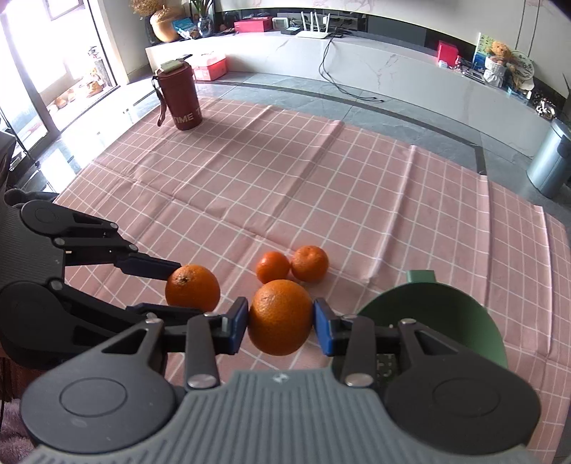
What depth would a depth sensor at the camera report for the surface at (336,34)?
approx. 131.8 centimeters
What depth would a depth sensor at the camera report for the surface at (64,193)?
approx. 49.2 centimeters
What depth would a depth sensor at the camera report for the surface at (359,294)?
approx. 31.8 centimeters
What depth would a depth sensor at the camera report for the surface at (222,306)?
approx. 32.2 centimeters
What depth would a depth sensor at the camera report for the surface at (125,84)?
approx. 198.1 centimeters
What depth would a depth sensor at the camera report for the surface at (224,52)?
approx. 159.6 centimeters
